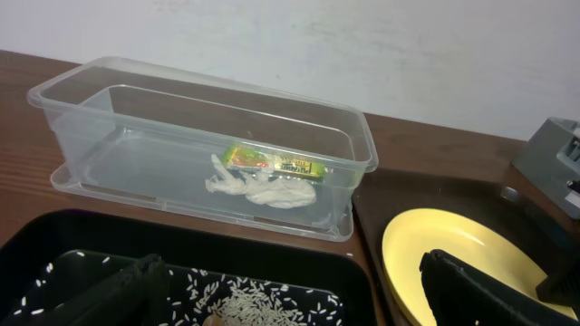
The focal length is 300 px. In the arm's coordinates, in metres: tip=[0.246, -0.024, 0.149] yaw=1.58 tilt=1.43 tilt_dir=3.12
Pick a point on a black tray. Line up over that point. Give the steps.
Black tray: pixel (69, 239)
Spot straight below the gripper: below the image
Error right in the image ≈ -0.156 m
Error up in the image ≈ 0.101 m
Image right, in the arm's axes = (cos(yaw), sin(yaw)) = (cos(1.58), sin(1.58)) = (-0.009, 1.000)
Image up, in the arm's axes = (-sin(yaw), cos(yaw)) = (-1.000, -0.009)
Move = error right * image right + error up * image up = -0.156 * (-0.009, 1.000) + 0.101 * (-1.000, -0.009) = (-0.100, -0.157) m
Goal = tip + move = (0.246, -0.024) + (-0.100, -0.157) = (0.146, -0.181) m
Distance to move = sqrt((-0.100)^2 + (-0.157)^2) = 0.186 m
Already lined up (within 0.02 m)? 0.186 >= 0.02, so no
